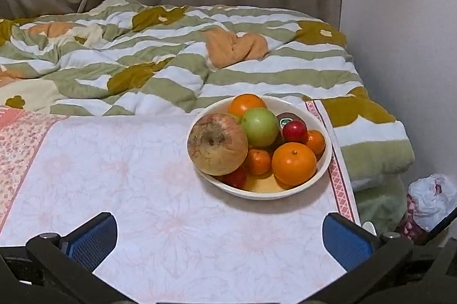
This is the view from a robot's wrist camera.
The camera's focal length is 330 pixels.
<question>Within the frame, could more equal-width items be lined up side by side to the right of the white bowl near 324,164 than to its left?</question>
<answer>no</answer>
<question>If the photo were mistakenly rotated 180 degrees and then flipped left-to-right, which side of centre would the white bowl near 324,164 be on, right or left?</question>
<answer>right</answer>
